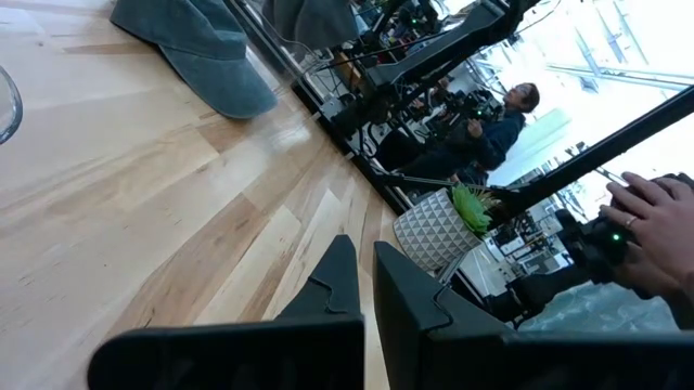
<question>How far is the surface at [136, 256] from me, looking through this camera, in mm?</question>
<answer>238 millimetres</answer>
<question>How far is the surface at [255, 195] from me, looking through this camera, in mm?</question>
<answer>399 millimetres</answer>
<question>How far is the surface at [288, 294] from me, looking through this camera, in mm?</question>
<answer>346 millimetres</answer>
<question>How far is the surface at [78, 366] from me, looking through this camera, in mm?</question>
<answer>177 millimetres</answer>
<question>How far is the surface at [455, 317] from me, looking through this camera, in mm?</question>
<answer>61 millimetres</answer>
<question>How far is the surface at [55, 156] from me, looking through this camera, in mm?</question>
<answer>233 millimetres</answer>
